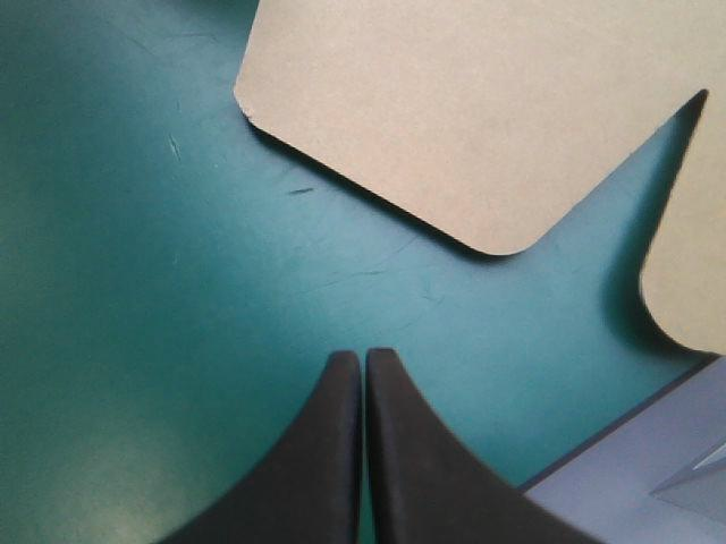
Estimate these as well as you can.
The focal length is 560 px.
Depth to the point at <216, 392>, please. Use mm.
The point at <216, 392> sits about 198mm away.

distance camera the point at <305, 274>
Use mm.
The depth is 208mm.

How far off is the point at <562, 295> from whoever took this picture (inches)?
The depth is 8.2in.

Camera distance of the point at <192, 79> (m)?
Looks like 0.223m.

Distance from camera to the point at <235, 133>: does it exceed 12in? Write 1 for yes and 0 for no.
0

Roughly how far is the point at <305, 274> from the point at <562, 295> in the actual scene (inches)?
Somewhere around 3.7in.

